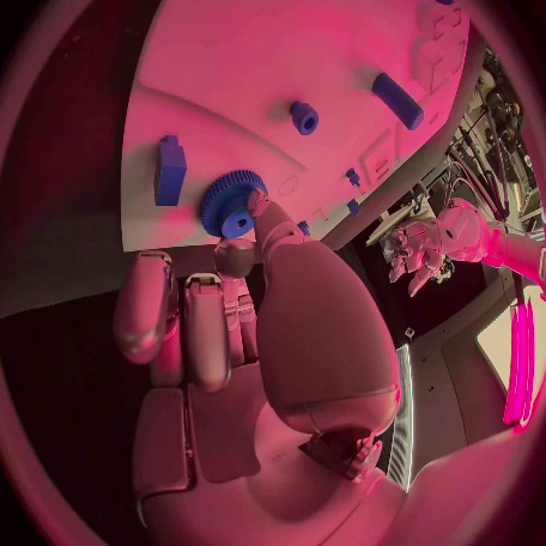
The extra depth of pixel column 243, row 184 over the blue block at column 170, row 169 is 2 in.
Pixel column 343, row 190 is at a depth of 9 in.
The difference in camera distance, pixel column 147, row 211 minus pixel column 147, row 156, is 1 in.
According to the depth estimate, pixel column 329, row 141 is 4 in from the camera.
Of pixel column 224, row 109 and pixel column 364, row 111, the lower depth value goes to pixel column 224, row 109.
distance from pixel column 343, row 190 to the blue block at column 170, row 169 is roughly 9 in
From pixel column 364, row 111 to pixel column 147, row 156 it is 6 in.
